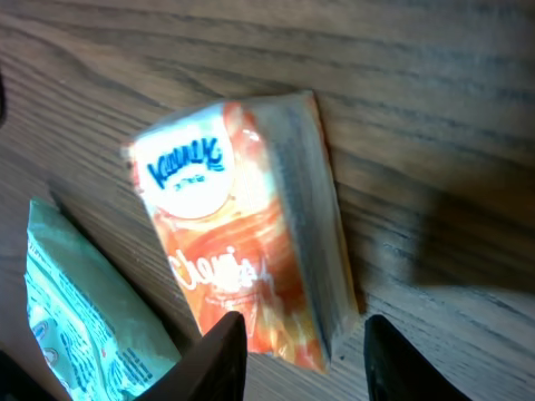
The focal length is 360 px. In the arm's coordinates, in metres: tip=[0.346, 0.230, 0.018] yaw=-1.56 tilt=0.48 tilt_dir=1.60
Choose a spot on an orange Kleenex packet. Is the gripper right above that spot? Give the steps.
Orange Kleenex packet: at (231, 173)
Where the gripper would land: (311, 327)
Offset right in the picture ≈ -0.021 m
Offset up in the picture ≈ 0.040 m
Picture right, in the arm's axes = (cos(yaw), sin(yaw)) = (cos(-1.56), sin(-1.56)) = (0.011, -1.000)
Picture up, in the arm's axes = (-sin(yaw), cos(yaw)) = (1.000, 0.011)
Move = offset right × picture right + offset up × picture up = -0.021 × (0.011, -1.000) + 0.040 × (1.000, 0.011) = (0.040, 0.021) m
New position = tip + move = (0.346, 0.230) + (0.040, 0.021) = (0.386, 0.251) m
Length of the move = √(0.040² + 0.021²) = 0.045 m
Lined up (within 0.02 m)? 0.045 ≥ 0.02, so no
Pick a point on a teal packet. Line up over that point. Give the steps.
Teal packet: at (109, 352)
Where the gripper would land: (311, 327)
Offset right in the picture ≈ -0.102 m
Offset up in the picture ≈ -0.061 m
Picture right, in the arm's axes = (cos(yaw), sin(yaw)) = (cos(-1.56), sin(-1.56)) = (0.011, -1.000)
Picture up, in the arm's axes = (-sin(yaw), cos(yaw)) = (1.000, 0.011)
Move = offset right × picture right + offset up × picture up = -0.102 × (0.011, -1.000) + (-0.061) × (1.000, 0.011) = (-0.062, 0.101) m
New position = tip + move = (0.346, 0.230) + (-0.062, 0.101) = (0.284, 0.331) m
Length of the move = √((-0.062)² + 0.101²) = 0.119 m
Lined up before the move (within 0.02 m)? 0.119 ≥ 0.02, so no
